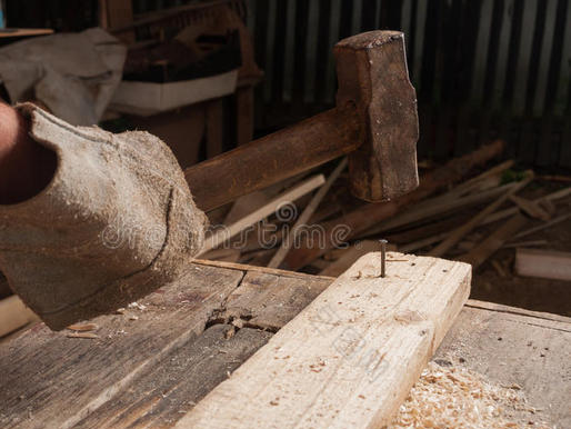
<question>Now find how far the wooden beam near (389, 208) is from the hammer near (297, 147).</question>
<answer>about 0.93 meters</answer>
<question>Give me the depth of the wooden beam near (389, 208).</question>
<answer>about 1.71 meters</answer>
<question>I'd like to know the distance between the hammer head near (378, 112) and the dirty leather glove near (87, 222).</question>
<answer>about 0.30 meters</answer>
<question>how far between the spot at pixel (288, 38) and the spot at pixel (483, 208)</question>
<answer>about 0.70 meters</answer>
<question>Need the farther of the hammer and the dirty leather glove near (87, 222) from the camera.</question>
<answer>the hammer</answer>
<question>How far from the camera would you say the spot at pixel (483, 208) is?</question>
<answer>about 1.85 meters</answer>
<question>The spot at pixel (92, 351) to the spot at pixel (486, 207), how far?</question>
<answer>about 1.24 meters</answer>
